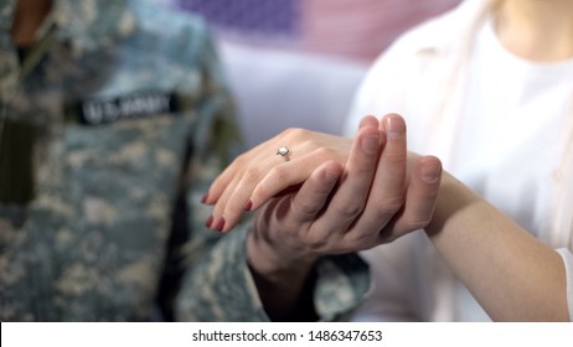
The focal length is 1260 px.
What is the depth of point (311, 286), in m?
1.317
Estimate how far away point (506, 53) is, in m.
1.241
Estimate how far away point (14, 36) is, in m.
1.385
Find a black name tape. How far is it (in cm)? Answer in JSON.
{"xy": [124, 107], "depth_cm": 143.6}
